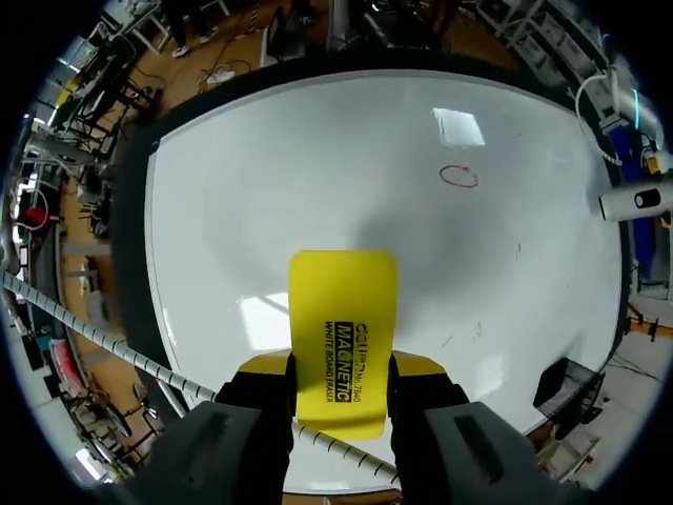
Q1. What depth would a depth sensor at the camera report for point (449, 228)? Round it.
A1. ~20 cm.

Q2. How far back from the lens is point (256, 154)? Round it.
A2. ~20 cm.

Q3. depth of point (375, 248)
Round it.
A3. ~20 cm.

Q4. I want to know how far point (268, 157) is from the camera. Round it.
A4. ~20 cm.

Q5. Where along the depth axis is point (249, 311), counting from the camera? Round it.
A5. ~20 cm.

